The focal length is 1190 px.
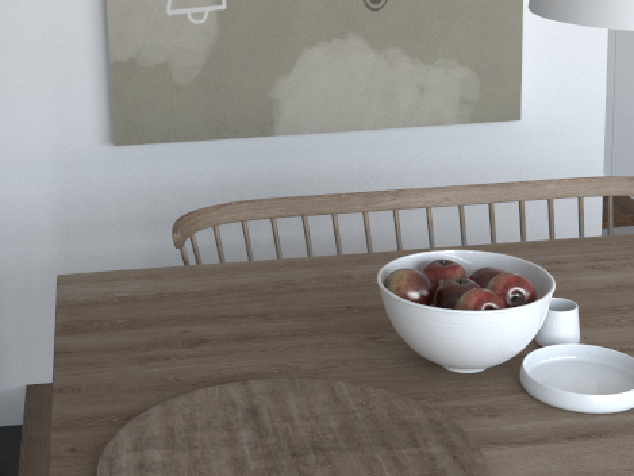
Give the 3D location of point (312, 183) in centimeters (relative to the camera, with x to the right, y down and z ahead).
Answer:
(-1, -18, 389)

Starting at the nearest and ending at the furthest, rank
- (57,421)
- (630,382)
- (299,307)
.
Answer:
(57,421) → (630,382) → (299,307)

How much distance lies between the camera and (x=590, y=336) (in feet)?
7.90

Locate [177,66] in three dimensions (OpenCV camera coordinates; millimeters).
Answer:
(-426, -522, 3622)

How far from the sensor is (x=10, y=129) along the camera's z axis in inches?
143

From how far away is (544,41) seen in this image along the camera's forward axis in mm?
3887

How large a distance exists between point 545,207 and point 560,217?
0.06m

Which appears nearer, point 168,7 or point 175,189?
point 168,7

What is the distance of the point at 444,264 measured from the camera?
2321mm

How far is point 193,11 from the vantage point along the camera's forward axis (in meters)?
3.58

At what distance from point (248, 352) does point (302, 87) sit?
1549 mm

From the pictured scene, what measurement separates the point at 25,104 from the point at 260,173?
2.57ft

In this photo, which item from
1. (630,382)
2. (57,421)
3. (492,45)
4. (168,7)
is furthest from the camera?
(492,45)

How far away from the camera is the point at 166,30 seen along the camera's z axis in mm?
3577

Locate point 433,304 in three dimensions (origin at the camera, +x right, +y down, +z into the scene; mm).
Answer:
(211, 119, 2266)

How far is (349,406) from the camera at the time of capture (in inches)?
81.9

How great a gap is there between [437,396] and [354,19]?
1.80 m

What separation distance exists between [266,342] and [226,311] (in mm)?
181

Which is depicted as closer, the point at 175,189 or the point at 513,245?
the point at 513,245

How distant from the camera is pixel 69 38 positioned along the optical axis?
3583mm

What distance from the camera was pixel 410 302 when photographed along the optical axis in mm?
2130

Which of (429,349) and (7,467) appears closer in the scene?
(429,349)

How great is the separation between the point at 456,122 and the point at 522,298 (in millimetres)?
1744
